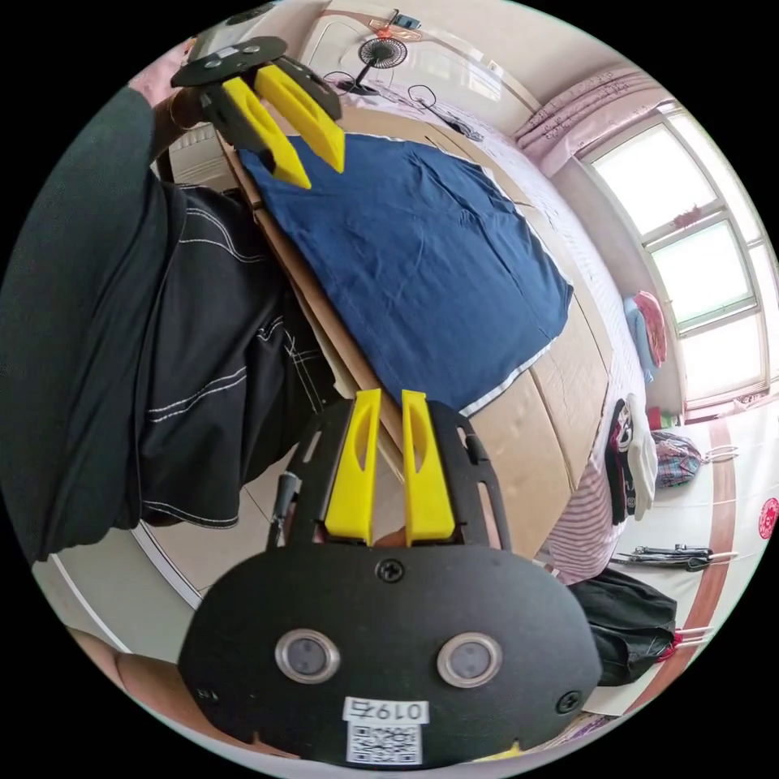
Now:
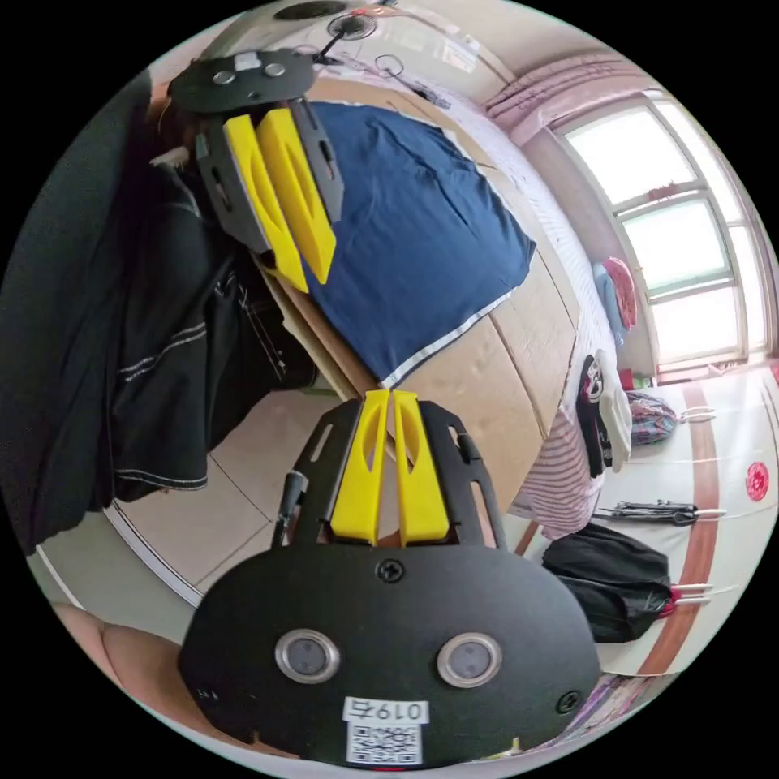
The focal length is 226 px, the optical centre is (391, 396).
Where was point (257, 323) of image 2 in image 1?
[303, 371]
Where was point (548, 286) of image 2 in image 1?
[583, 330]
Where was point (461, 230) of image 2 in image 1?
[504, 279]
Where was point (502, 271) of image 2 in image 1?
[543, 321]
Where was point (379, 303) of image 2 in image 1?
[426, 361]
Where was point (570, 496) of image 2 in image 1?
[590, 543]
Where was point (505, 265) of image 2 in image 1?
[546, 314]
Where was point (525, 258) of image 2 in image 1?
[563, 304]
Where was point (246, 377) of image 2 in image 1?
[285, 422]
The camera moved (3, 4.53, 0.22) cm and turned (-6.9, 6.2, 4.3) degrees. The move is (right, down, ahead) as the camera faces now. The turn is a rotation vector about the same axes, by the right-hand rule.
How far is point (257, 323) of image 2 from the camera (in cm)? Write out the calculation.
Match in image 1: (303, 371)
Lens distortion: too large to triangulate
Depth ≈ 29.6 cm
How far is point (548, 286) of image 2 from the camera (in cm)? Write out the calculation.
Match in image 1: (583, 330)
Lens distortion: too large to triangulate
Depth ≈ 72.4 cm
